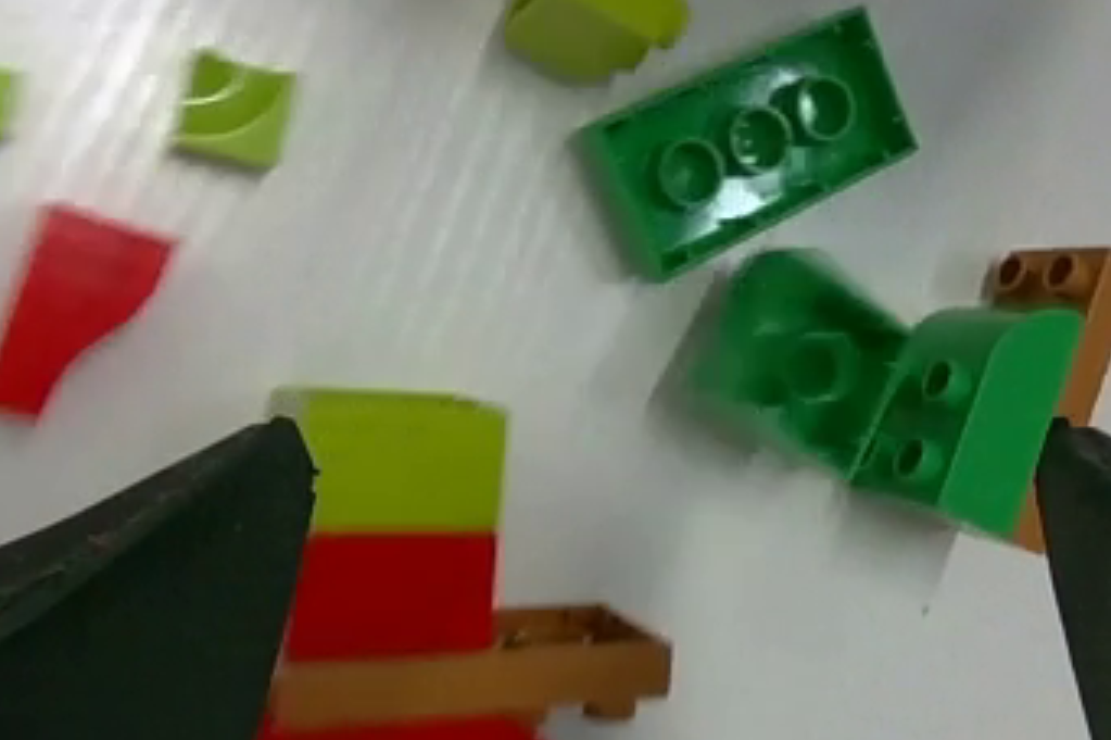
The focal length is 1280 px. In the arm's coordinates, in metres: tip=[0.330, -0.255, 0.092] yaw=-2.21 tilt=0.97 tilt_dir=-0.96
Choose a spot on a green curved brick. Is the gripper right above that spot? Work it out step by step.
Green curved brick: pixel (232, 115)
Spot straight below the gripper: (529, 425)
Offset right in the picture ≈ -0.043 m
Offset up in the picture ≈ 0.050 m
Picture right, in the arm's axes = (cos(yaw), sin(yaw)) = (cos(-2.21), sin(-2.21)) = (-0.597, -0.803)
Picture up, in the arm's axes = (-sin(yaw), cos(yaw)) = (0.803, -0.597)
Move = offset right × picture right + offset up × picture up = -0.043 × (-0.597, -0.803) + 0.050 × (0.803, -0.597) = (0.066, 0.005) m
New position = tip + move = (0.330, -0.255) + (0.066, 0.005) = (0.396, -0.250) m
Length of the move = √(0.066² + 0.005²) = 0.066 m
Lined up (within 0.02 m)? 0.066 ≥ 0.02, so no
